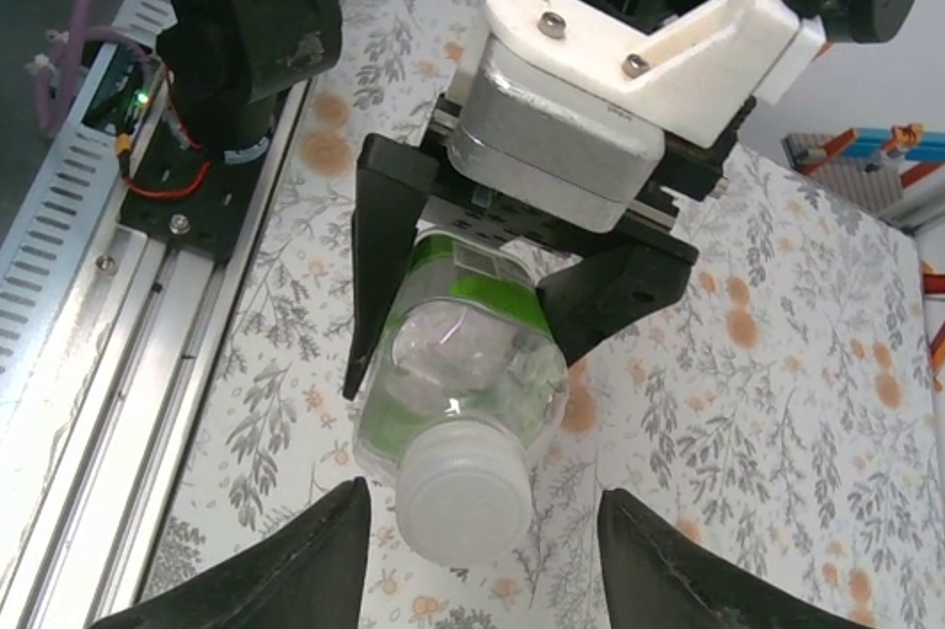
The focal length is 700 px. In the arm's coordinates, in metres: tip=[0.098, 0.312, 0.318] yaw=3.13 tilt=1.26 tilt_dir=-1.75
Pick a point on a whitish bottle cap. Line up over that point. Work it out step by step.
Whitish bottle cap: pixel (462, 494)
Going straight down, the gripper lands at: (457, 515)
Error right in the image ~ 0.000 m
Error up in the image ~ 0.005 m
Image right, in the arm's axes = (cos(yaw), sin(yaw)) = (cos(3.13), sin(3.13)) = (-1.000, 0.012)
Image up, in the arm's axes = (-sin(yaw), cos(yaw)) = (-0.012, -1.000)
Move = error right * image right + error up * image up = 0.000 * (-1.000, 0.012) + 0.005 * (-0.012, -1.000) = (0.000, -0.005) m
Target = tip + move = (0.098, 0.312) + (0.000, -0.005) = (0.098, 0.307) m
Length of the move = sqrt(0.000**2 + (-0.005)**2) = 0.005 m
Lined up before the move (within 0.02 m)? 0.005 < 0.02, so yes
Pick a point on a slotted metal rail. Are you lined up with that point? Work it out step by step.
Slotted metal rail: pixel (45, 343)
Going straight down, the gripper lands at: (457, 515)
Error right in the image ~ -0.136 m
Error up in the image ~ 0.142 m
Image right, in the arm's axes = (cos(yaw), sin(yaw)) = (cos(3.13), sin(3.13)) = (-1.000, 0.012)
Image up, in the arm's axes = (-sin(yaw), cos(yaw)) = (-0.012, -1.000)
Move = error right * image right + error up * image up = -0.136 * (-1.000, 0.012) + 0.142 * (-0.012, -1.000) = (0.134, -0.144) m
Target = tip + move = (0.098, 0.312) + (0.134, -0.144) = (0.232, 0.168) m
Length of the move = sqrt(0.134**2 + (-0.144)**2) = 0.197 m
Lined up (within 0.02 m)? 0.197 >= 0.02, so no
